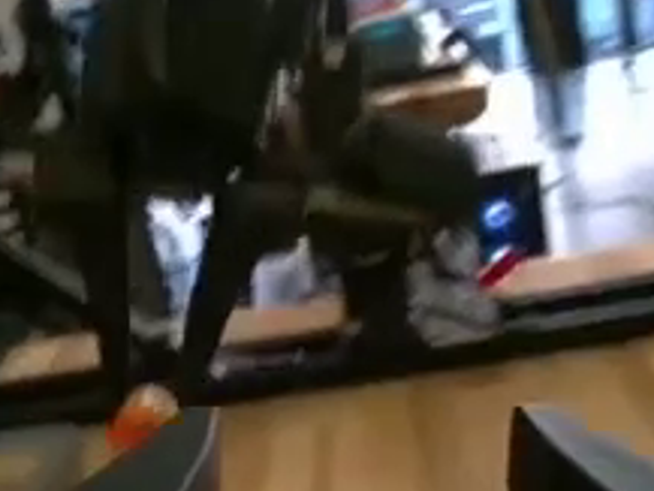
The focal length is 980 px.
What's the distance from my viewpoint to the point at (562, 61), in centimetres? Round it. 419 cm or so.
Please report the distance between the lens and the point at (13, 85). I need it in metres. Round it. Roughly 2.04 m from the viewpoint.
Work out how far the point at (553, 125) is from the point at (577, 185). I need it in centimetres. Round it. Just about 75 cm.
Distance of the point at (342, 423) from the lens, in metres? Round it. About 0.68 m from the camera.
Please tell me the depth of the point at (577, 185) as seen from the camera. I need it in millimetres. 3532 mm or so.
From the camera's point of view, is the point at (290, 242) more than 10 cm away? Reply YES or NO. YES
